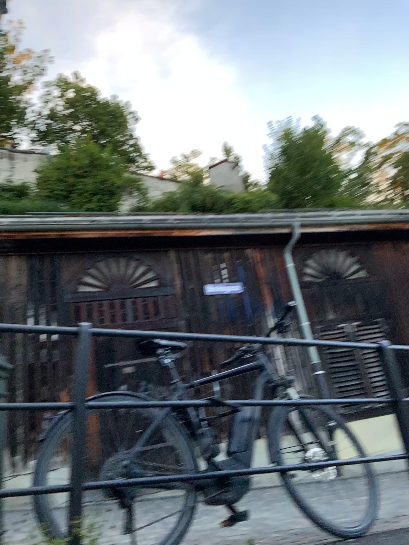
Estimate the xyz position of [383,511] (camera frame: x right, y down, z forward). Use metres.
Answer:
(0.98, 1.33, 2.47)

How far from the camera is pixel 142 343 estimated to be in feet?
7.93

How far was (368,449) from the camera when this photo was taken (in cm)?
260

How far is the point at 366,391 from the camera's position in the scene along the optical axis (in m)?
2.65

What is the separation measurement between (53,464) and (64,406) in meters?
0.21

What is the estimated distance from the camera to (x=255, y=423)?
2303 mm

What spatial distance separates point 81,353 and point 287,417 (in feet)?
3.63

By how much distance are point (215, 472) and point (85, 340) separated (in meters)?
0.85

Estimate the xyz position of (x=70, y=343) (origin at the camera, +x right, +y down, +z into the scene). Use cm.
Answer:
(-56, 32, 192)

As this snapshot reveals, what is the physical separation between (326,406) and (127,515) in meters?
1.14

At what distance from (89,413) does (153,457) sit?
353 mm

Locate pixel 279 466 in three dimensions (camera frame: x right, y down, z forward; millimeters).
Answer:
(373, 985, 2240)

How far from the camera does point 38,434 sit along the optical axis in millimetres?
1765

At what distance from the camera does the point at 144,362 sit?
2434mm

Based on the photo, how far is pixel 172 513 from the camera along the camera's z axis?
197 cm

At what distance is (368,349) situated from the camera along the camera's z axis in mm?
2811

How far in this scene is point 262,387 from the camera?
2.53m
